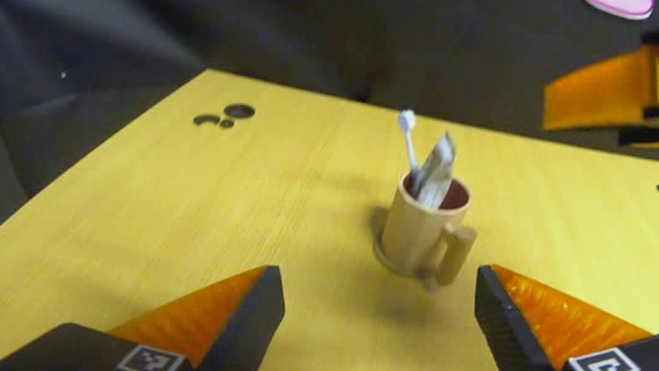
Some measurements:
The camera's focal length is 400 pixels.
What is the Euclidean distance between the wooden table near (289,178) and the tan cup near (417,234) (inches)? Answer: 8.6
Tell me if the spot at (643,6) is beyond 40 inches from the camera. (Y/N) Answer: N
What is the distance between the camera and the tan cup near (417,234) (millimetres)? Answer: 369
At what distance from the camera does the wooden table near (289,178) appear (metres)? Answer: 0.526
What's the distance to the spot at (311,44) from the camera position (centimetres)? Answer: 64.1
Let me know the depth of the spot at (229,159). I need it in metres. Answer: 0.538
